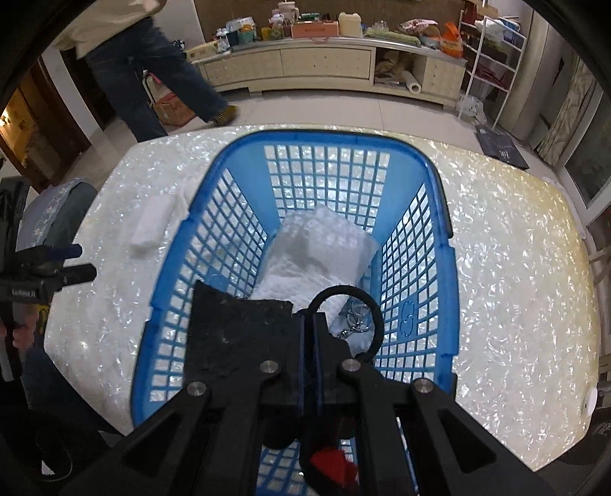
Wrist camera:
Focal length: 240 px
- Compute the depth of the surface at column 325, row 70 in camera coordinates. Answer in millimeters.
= 1098
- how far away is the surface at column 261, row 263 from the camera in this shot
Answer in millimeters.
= 258
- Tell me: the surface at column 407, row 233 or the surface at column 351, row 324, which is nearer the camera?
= surface at column 407, row 233
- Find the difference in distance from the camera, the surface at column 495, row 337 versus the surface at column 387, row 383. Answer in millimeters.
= 144
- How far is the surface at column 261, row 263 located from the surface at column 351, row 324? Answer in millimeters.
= 118
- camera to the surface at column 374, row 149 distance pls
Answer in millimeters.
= 178
